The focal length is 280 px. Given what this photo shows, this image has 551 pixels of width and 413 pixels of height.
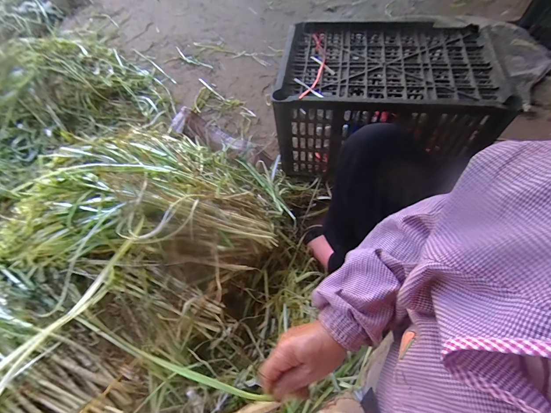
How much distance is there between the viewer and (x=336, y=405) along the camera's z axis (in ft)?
1.486

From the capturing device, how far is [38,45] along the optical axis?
43.61 inches

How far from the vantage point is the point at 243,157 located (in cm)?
85.3

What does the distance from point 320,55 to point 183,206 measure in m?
0.519

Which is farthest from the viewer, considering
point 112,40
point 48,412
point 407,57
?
point 112,40

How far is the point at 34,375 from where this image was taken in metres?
0.500

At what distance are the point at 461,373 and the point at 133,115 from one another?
1.170 m

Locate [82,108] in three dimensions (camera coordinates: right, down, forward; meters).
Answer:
(-0.697, -0.354, 1.024)

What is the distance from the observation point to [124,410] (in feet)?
1.689

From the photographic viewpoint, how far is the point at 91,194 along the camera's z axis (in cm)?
58.7

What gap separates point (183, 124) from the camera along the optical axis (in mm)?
915

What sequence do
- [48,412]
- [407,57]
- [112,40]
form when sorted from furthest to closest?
1. [112,40]
2. [407,57]
3. [48,412]

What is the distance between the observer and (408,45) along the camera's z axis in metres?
0.713

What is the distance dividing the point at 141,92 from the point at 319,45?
2.429ft

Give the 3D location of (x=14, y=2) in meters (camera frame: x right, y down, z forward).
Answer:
(-1.403, -1.096, 1.524)

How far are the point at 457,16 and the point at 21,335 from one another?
1743 millimetres

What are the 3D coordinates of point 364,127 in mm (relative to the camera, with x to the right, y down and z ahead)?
(209, -187, 671)

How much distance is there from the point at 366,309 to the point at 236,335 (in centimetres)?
36.1

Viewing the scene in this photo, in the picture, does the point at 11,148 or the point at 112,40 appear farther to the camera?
the point at 112,40

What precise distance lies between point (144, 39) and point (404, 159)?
1.309 m

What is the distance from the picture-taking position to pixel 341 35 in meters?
0.759

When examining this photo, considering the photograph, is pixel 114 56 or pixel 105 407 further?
pixel 114 56

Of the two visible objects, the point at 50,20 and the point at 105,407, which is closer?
the point at 105,407
